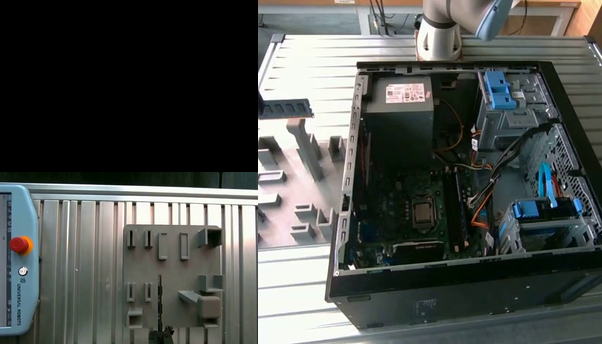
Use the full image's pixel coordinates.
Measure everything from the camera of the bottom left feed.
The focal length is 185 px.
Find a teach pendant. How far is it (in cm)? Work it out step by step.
Location: (18, 260)
Endpoints: (19, 185), (19, 334)
Size in the image = 334 − 185 = 149 px
Actual size ≈ 29.0 cm
Distance from the camera = focal length × actual size ÷ size in the image = 185 × 29.0 ÷ 149 = 36.0 cm
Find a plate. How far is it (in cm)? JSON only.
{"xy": [171, 236], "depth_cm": 39.3}
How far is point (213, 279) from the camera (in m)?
0.392
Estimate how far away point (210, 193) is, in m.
0.407
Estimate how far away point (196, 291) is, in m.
0.391
